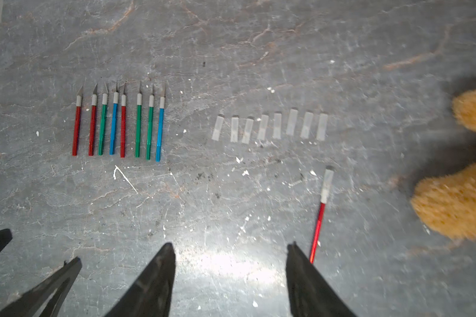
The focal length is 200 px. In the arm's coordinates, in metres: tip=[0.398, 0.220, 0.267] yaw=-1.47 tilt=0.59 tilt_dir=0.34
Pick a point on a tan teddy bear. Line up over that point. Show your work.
Tan teddy bear: at (467, 203)
Where the gripper would land: (257, 186)
Offset right in the image ~ 0.250 m
Offset up in the image ~ -0.003 m
Image right, in the arm's axes = (cos(yaw), sin(yaw)) = (cos(-1.47), sin(-1.47)) = (0.101, -0.995)
Image up, in the arm's axes = (-sin(yaw), cos(yaw)) = (0.995, 0.101)
Move = offset right * image right + offset up * image up = 0.250 * (0.101, -0.995) + (-0.003) * (0.995, 0.101) = (0.022, -0.249) m
New position = tip + move = (0.398, 0.220) + (0.022, -0.249) = (0.420, -0.029) m
Length of the move = sqrt(0.022**2 + (-0.249)**2) = 0.250 m
Lined up to begin with (within 0.02 m)? 0.250 >= 0.02, so no
